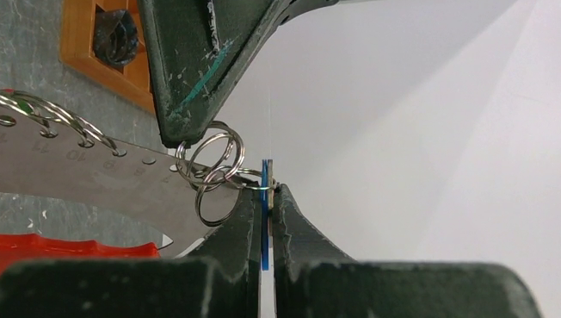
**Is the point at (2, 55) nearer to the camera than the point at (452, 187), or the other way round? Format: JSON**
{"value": "point at (2, 55)"}

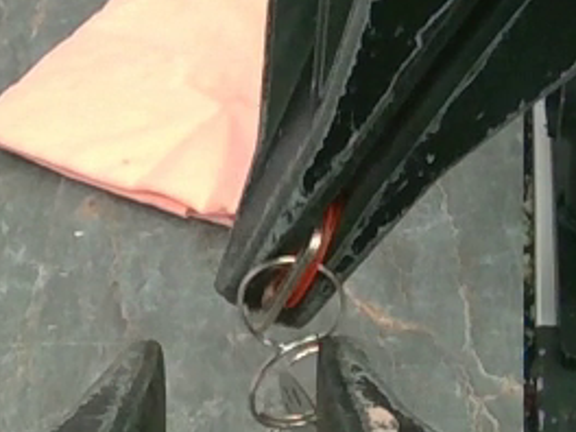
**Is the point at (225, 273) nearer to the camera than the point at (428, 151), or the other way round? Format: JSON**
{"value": "point at (428, 151)"}

